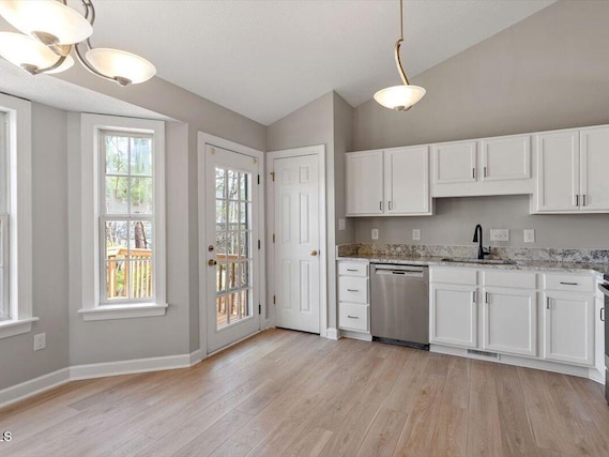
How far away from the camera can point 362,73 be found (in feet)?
11.6

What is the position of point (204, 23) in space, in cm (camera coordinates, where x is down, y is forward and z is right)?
(-148, 246, -71)

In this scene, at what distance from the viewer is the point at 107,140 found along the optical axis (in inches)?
116

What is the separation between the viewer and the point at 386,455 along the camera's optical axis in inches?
72.1

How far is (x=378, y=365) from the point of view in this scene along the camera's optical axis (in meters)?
2.99

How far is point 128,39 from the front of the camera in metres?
2.40

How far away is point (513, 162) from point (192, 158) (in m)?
2.98

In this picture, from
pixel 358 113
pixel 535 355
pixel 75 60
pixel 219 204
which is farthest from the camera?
pixel 358 113

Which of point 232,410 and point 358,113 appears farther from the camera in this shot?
point 358,113

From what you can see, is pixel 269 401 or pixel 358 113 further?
pixel 358 113

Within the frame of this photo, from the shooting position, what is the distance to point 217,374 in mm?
2886

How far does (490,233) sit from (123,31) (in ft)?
12.0

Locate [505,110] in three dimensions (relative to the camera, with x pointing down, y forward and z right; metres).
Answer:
(-1.22, 3.42, 2.09)

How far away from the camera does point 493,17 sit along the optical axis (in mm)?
3170

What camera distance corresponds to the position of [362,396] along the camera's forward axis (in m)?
2.45

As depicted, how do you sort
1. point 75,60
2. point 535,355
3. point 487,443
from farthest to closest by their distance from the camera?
1. point 535,355
2. point 75,60
3. point 487,443

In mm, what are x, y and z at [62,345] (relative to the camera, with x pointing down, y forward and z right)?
(935, 2786, -1934)

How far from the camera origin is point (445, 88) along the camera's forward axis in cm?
370

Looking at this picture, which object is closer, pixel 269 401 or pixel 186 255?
pixel 269 401

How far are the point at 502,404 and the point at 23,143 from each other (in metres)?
3.90

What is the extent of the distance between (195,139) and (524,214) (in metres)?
3.31

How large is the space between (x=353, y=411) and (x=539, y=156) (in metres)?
2.70

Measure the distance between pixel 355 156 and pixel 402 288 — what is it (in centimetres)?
157
